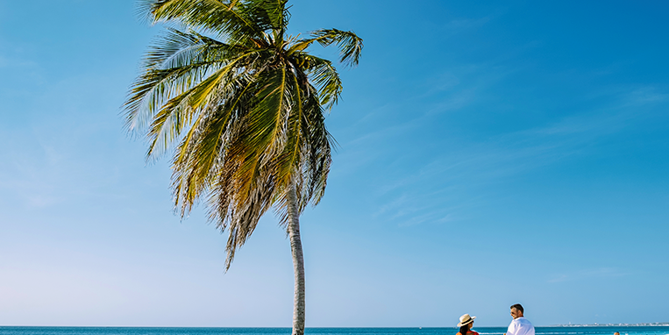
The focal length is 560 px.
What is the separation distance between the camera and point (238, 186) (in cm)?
765

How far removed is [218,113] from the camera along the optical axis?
819cm

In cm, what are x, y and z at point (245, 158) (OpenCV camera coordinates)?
(-121, -13, 751)

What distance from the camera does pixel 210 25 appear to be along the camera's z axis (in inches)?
330

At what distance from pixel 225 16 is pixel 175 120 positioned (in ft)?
5.79

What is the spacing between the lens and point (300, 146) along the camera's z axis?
7800 millimetres

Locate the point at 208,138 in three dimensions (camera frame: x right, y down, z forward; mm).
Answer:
(-1832, -427, 7971)

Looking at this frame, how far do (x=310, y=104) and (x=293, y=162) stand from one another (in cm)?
127

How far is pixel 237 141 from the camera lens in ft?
26.3

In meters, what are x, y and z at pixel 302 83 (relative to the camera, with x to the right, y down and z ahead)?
(-0.50, -1.26, 8.33)

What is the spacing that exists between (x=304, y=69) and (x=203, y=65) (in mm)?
1615

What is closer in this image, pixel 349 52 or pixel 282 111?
pixel 282 111

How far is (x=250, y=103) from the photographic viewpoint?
8118 mm

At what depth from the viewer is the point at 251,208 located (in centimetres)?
812

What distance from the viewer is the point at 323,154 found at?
8.60 meters

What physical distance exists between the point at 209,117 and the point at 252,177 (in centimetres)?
137

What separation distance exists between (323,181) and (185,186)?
2.16 metres

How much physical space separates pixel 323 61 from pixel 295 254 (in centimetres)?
303

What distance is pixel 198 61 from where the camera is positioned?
8837 millimetres
